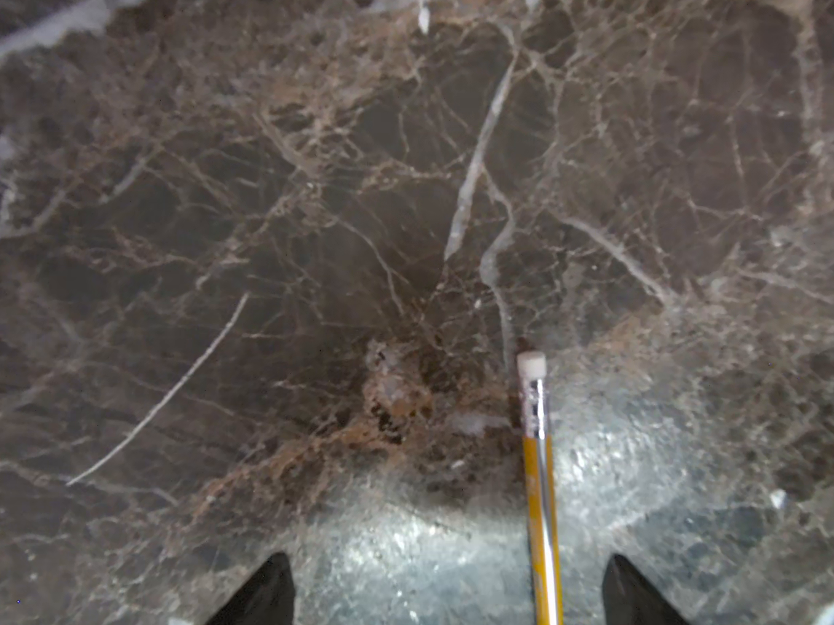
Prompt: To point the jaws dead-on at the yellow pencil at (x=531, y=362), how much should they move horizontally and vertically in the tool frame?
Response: Right by 21 mm / up by 37 mm

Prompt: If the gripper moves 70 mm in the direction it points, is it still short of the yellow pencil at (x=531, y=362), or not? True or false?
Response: False

